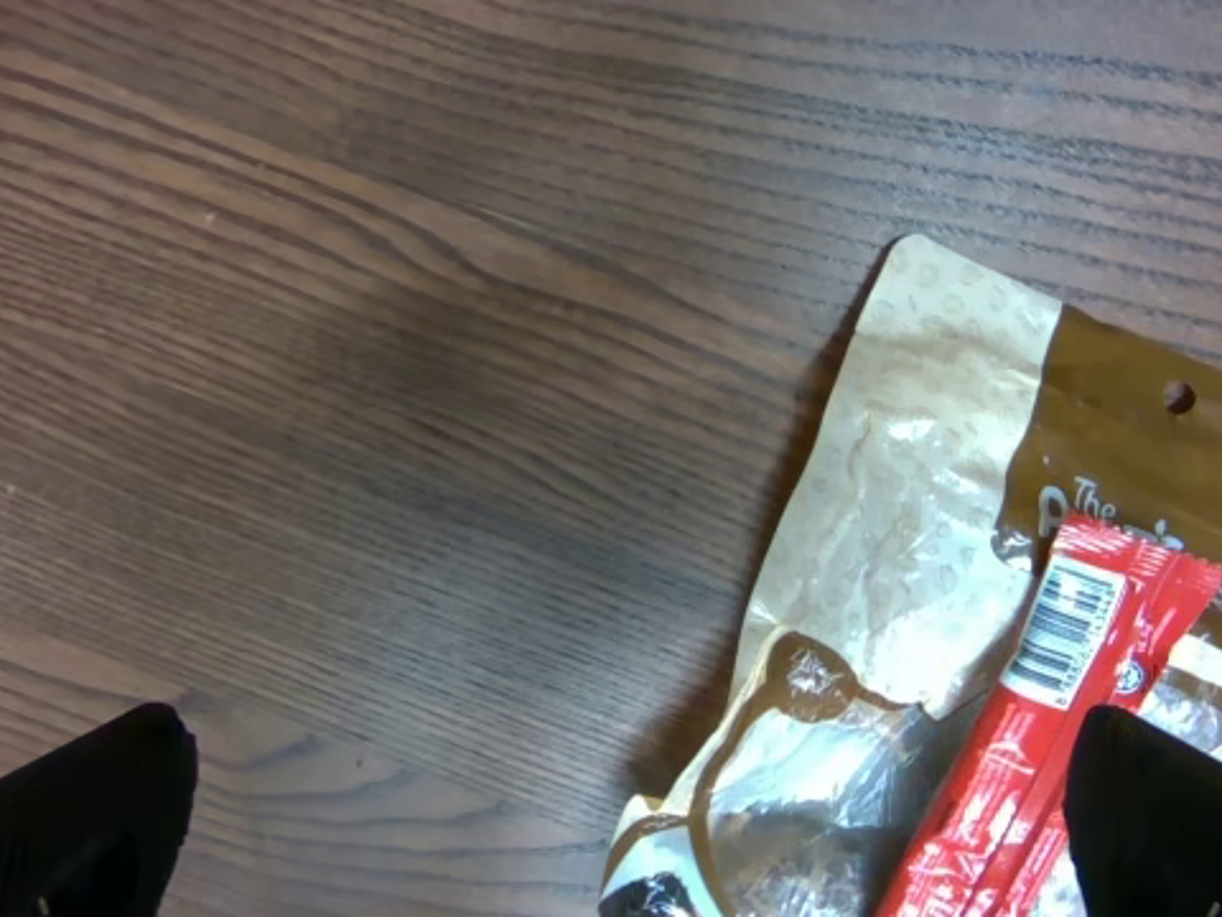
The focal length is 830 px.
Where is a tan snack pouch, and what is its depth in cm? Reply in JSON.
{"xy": [1017, 416], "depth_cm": 19.4}
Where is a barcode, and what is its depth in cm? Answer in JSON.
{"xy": [1075, 607], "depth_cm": 17.8}
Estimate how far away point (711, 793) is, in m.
0.221
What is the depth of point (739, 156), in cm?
19.5
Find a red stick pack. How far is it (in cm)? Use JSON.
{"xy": [1126, 589], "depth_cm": 17.6}
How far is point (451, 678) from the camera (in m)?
0.240
